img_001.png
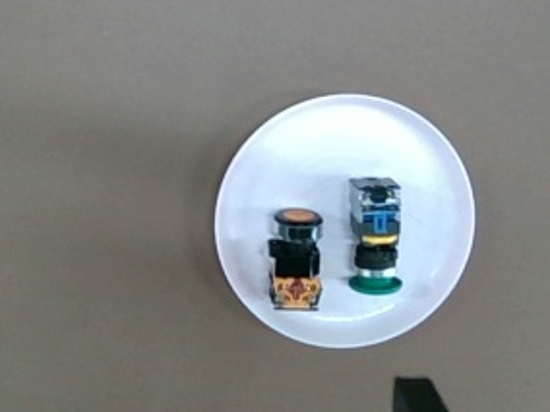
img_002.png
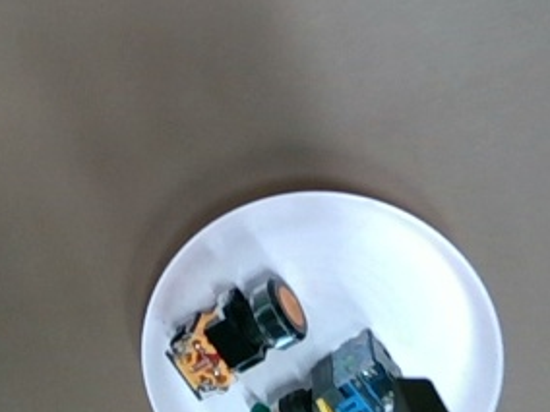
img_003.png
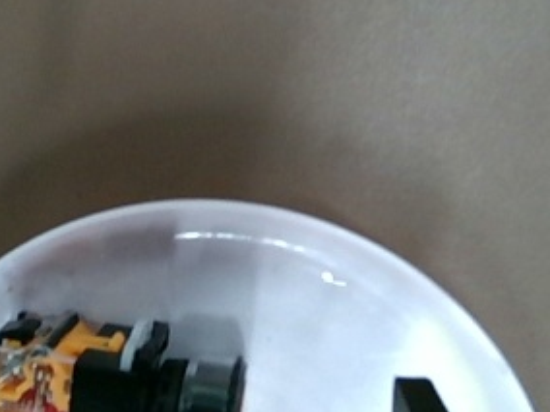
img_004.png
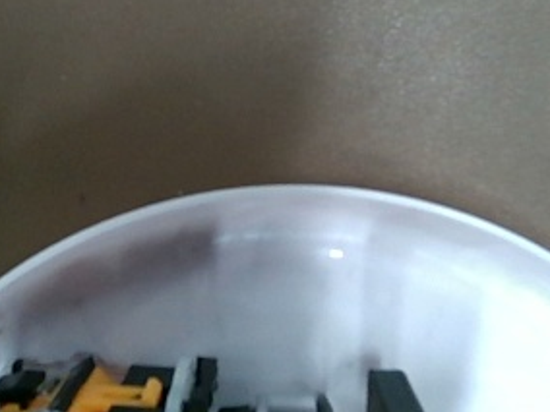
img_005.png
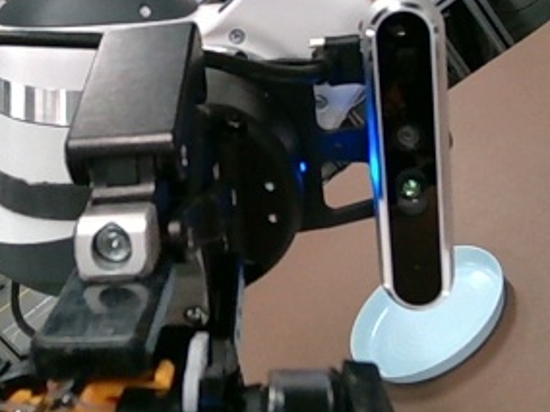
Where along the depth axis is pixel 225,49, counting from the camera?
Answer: 259 millimeters.
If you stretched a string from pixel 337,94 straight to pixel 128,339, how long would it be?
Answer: 136 millimeters.
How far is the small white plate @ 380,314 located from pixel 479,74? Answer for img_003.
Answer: 70 millimeters.
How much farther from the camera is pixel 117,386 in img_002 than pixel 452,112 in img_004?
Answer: 274 millimeters.
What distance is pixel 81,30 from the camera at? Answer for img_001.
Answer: 509 millimeters.
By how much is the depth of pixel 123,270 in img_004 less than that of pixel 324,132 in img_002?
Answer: 231 millimeters.
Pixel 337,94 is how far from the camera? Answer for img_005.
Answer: 248 millimeters.
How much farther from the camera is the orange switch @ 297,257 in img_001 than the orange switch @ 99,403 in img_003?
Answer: 341 millimeters.
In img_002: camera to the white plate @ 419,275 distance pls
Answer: 393 millimeters.
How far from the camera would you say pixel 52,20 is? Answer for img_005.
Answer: 269 millimeters.
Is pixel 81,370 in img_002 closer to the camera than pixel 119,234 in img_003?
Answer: No.
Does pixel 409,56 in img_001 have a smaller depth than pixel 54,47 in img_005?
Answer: No.
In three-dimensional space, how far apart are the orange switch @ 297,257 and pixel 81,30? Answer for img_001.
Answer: 219 millimeters.
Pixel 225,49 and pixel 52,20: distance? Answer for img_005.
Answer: 68 millimeters.
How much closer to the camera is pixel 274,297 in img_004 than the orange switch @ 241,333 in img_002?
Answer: 224 millimeters.
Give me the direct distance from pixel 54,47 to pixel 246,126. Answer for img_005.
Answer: 72 millimeters.
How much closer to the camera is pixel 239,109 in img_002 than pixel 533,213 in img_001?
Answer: 190 millimeters.
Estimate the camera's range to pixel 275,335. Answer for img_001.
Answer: 575 millimeters.
